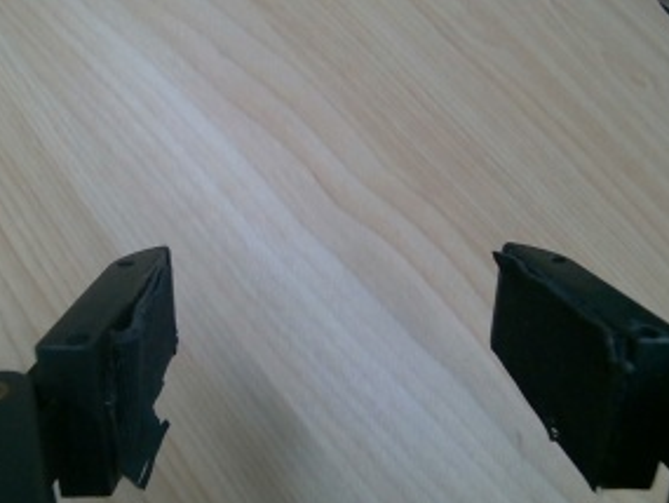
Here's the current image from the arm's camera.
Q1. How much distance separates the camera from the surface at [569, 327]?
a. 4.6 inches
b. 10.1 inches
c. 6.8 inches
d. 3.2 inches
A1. d.

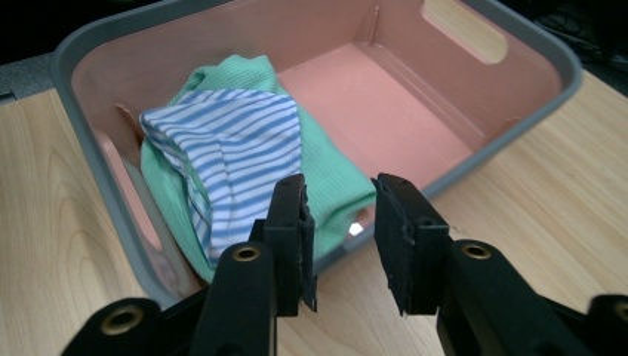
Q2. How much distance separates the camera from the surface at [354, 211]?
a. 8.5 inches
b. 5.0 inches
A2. a.

